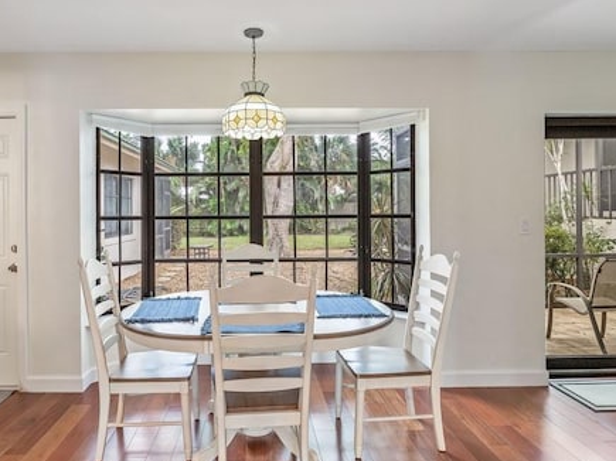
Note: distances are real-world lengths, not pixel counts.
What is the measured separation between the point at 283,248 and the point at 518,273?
1764 mm

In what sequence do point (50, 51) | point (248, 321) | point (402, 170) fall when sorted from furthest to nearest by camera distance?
1. point (402, 170)
2. point (50, 51)
3. point (248, 321)

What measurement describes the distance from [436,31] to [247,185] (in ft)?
5.96

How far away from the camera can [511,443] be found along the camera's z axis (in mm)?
2796

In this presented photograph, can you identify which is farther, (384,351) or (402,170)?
(402,170)

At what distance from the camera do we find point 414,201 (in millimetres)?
3822

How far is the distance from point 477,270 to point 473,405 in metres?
0.92

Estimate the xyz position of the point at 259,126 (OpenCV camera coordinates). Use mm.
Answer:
(-266, -571, 2628)

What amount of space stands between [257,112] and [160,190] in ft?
5.54

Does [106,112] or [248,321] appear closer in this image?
[248,321]

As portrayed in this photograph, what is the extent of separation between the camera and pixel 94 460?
2431mm

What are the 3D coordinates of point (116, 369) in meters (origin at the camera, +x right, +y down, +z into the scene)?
(-0.99, 0.72, 2.47)

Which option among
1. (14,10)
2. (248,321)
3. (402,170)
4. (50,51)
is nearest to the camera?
(248,321)

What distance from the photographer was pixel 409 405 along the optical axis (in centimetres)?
293

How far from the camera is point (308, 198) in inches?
160

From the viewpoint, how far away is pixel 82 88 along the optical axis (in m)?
3.33

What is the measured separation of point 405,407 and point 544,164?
204 cm

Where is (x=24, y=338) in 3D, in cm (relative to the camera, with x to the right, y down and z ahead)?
(-201, 77, 331)

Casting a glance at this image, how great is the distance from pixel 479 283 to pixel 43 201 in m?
3.19

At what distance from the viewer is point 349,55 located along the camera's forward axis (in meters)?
3.53

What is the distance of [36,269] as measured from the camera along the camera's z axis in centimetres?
332

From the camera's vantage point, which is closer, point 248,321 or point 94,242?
point 248,321

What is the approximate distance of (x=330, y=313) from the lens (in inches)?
102
